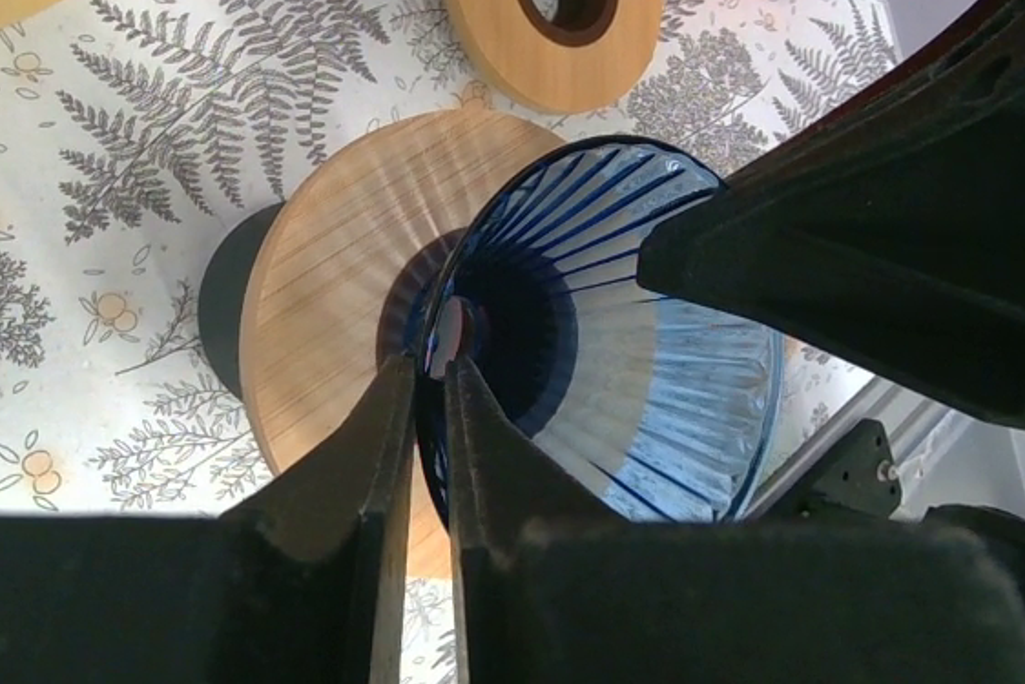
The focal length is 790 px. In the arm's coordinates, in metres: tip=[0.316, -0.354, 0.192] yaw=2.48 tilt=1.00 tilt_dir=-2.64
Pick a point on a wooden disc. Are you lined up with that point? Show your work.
Wooden disc: pixel (400, 190)
Going straight down, the gripper lands at: (197, 327)
Error right in the image: about 0.013 m
Error up in the image: about 0.039 m
Image right, in the arm's axes = (cos(yaw), sin(yaw)) = (cos(2.48), sin(2.48)) = (-0.789, 0.614)
Image up, in the arm's axes = (-sin(yaw), cos(yaw)) = (-0.614, -0.789)
Move = error right * image right + error up * image up = 0.013 * (-0.789, 0.614) + 0.039 * (-0.614, -0.789) = (-0.034, -0.023) m
Goal = tip + move = (0.316, -0.354) + (-0.034, -0.023) = (0.282, -0.377) m
Length of the move = sqrt((-0.034)^2 + (-0.023)^2) = 0.041 m
Lined up (within 0.02 m)? 0.041 >= 0.02, so no
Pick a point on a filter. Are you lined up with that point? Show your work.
Filter: pixel (631, 374)
Going straight down, the gripper lands at: (197, 327)
Error right in the image: about 0.070 m
Error up in the image: about -0.007 m
Image right, in the arm's axes = (cos(yaw), sin(yaw)) = (cos(2.48), sin(2.48)) = (-0.789, 0.614)
Image up, in the arm's axes = (-sin(yaw), cos(yaw)) = (-0.614, -0.789)
Move = error right * image right + error up * image up = 0.070 * (-0.789, 0.614) + (-0.007) * (-0.614, -0.789) = (-0.051, 0.049) m
Goal = tip + move = (0.316, -0.354) + (-0.051, 0.049) = (0.265, -0.305) m
Length of the move = sqrt((-0.051)^2 + 0.049^2) = 0.071 m
Lined up (within 0.02 m)? 0.071 >= 0.02, so no
